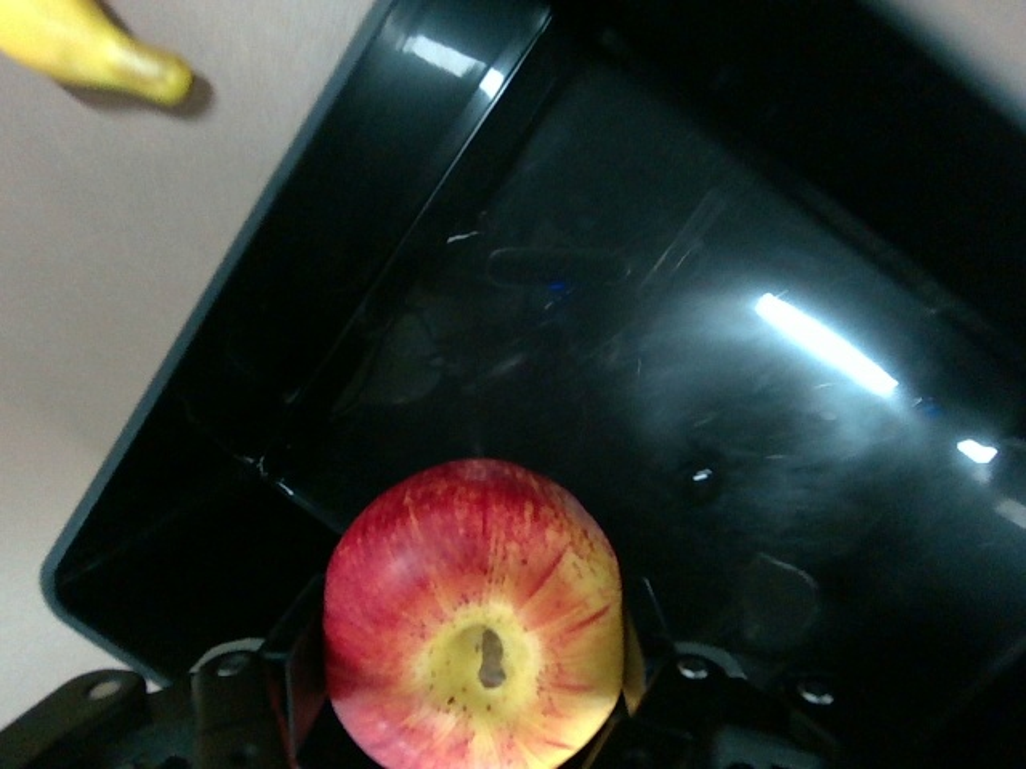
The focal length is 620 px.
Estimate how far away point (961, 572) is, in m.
0.246
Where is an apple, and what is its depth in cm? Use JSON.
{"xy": [475, 593], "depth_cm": 12.8}
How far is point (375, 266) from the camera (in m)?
0.237
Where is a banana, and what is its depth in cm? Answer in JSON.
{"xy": [61, 39], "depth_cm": 21.4}
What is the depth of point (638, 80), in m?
0.222
